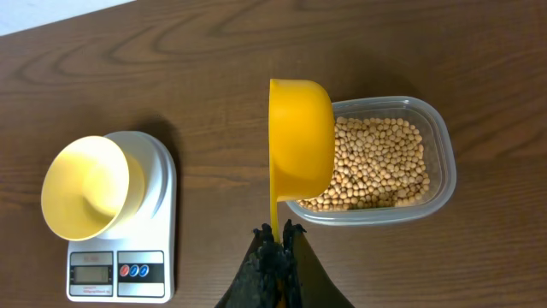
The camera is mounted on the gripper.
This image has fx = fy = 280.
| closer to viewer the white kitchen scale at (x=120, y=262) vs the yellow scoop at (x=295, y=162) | yellow scoop |
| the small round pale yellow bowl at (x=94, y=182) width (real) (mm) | 120 |
